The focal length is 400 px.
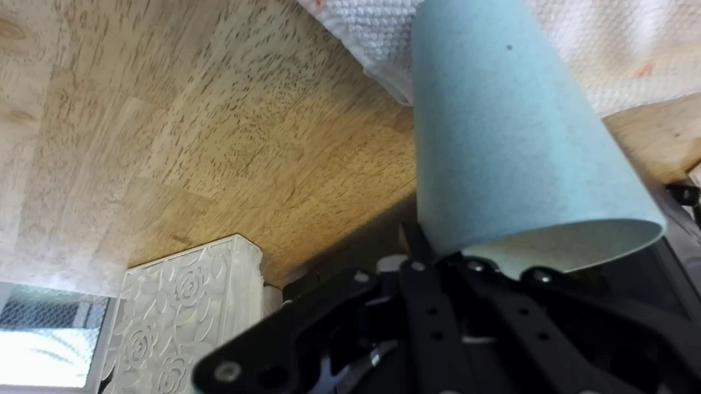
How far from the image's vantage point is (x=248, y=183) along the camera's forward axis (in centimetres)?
34.5

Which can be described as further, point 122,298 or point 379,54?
point 122,298

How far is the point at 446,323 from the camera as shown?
0.303ft

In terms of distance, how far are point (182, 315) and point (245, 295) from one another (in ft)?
0.202

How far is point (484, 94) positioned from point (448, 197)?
0.039 m

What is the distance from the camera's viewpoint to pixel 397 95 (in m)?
0.268

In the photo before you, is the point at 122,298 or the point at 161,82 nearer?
the point at 161,82

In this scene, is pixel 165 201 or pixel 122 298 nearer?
pixel 165 201

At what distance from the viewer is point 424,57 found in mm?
174

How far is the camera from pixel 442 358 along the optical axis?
3.11 inches

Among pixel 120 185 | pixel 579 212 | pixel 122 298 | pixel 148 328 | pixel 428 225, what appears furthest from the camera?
pixel 122 298

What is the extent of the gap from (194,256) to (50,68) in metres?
0.229

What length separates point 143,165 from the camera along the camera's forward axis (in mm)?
315

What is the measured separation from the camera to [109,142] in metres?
0.291

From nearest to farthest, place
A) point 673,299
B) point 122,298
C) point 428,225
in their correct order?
1. point 428,225
2. point 673,299
3. point 122,298

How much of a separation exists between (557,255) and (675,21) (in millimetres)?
164

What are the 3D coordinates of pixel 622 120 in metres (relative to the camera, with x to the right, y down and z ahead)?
(0.203, -0.060, 0.304)

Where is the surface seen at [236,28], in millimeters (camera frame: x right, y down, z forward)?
(-65, -95, 223)

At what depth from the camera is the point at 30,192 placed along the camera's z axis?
1.090 ft

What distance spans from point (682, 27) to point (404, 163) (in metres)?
0.194

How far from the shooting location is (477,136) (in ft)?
0.442

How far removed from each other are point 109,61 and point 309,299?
21.1 cm

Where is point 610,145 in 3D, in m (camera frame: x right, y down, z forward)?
(0.082, -0.017, 0.128)
